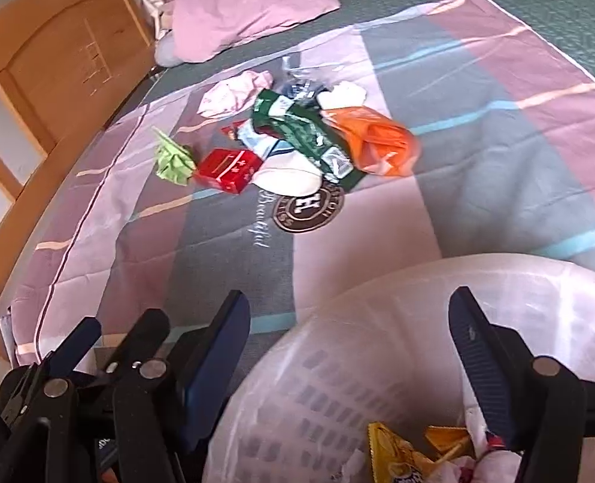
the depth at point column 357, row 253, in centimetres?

About 32.5 cm.

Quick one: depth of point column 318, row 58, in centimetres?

It's about 64.0 cm away.

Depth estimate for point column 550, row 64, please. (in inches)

I'd say 14.8 in.

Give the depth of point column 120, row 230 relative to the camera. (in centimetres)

I'd say 51.3 cm.

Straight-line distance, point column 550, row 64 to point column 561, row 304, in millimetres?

I get 405 mm.

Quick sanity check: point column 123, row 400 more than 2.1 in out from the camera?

Yes

